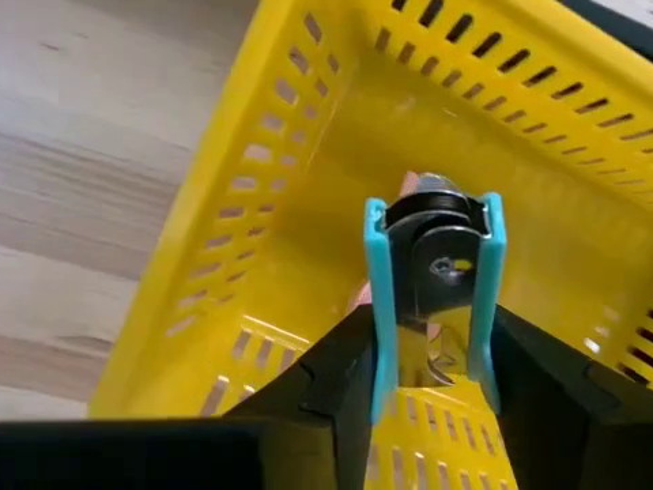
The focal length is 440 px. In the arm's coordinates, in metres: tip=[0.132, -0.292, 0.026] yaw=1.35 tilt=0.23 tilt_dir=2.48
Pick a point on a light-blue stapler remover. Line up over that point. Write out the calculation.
Light-blue stapler remover: at (433, 259)
Where the gripper would land: (435, 320)
Gap right in the image ≈ -0.004 m
Gap up in the image ≈ 0.020 m
Image right, in the arm's axes = (cos(yaw), sin(yaw)) = (cos(1.35), sin(1.35)) = (0.219, 0.976)
Image up, in the arm's axes = (-sin(yaw), cos(yaw)) = (-0.976, 0.219)
Move = gap right * image right + gap up * image up = -0.004 * (0.219, 0.976) + 0.020 * (-0.976, 0.219) = (-0.020, 0.000) m
Goal = tip + move = (0.132, -0.292) + (-0.020, 0.000) = (0.112, -0.292) m
Length of the move = sqrt((-0.020)^2 + 0.000^2) = 0.02000 m
Lined up before moving (within 0.02 m)? 0.02000 >= 0.02, so no
